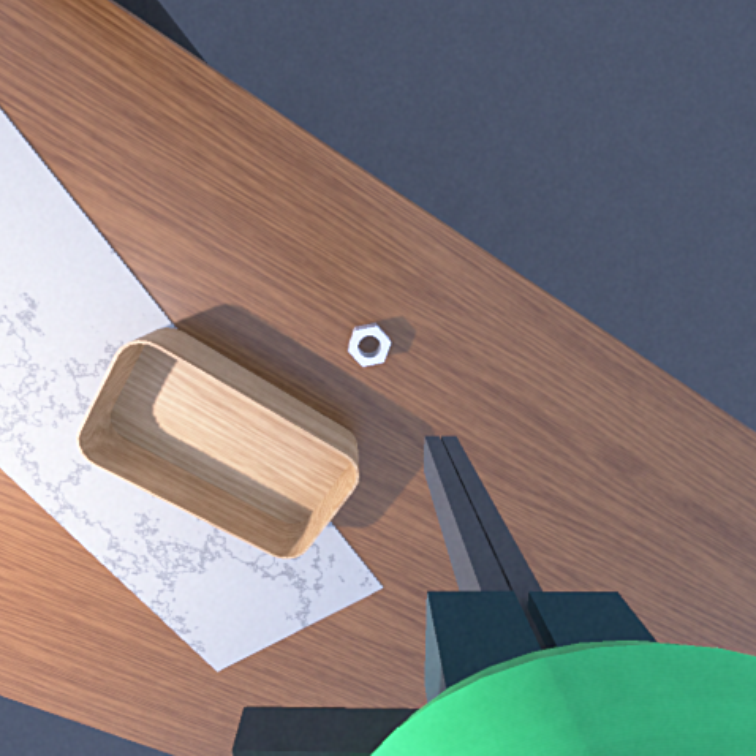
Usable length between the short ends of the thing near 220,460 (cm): 21.7
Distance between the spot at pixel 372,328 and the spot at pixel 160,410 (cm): 21.2
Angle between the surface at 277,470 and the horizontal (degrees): 0
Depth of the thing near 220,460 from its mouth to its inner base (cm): 4.7
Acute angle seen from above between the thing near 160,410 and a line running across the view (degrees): 35
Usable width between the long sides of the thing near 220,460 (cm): 12.1
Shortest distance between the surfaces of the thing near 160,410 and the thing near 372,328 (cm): 6.4
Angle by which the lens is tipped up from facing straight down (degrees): 19
